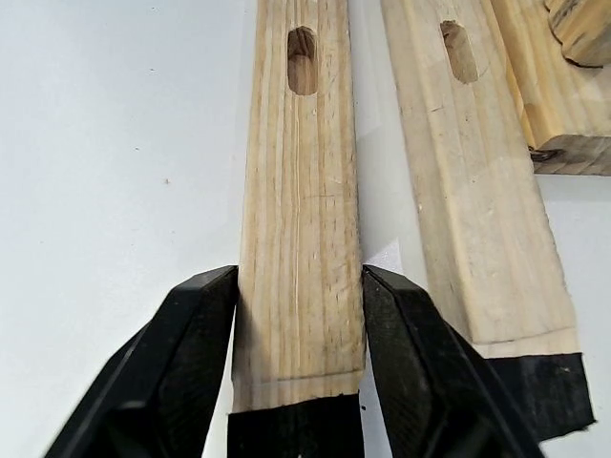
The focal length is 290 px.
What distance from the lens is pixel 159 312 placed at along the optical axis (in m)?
0.07

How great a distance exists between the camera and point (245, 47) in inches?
5.41

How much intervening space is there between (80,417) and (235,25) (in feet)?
0.54

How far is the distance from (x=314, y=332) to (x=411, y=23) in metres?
0.14

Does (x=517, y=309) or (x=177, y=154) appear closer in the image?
(x=517, y=309)

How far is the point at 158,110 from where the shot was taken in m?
0.12

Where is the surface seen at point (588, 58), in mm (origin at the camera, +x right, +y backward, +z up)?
(119, -119, 80)

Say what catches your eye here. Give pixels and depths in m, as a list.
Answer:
- outer leg (301, 191): 0.098 m

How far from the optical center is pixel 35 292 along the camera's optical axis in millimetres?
101

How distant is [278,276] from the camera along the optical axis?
0.09m

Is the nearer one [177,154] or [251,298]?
[251,298]

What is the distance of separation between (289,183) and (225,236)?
3.6 centimetres

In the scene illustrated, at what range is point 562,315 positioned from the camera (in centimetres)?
9.4

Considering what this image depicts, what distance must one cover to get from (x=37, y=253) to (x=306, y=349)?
0.10 m

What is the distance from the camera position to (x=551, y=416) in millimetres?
87

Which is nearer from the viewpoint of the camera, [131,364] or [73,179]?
[131,364]

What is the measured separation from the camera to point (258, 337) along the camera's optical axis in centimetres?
8.4

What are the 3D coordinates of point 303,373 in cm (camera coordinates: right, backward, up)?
(-0.1, -8.2, -3.5)
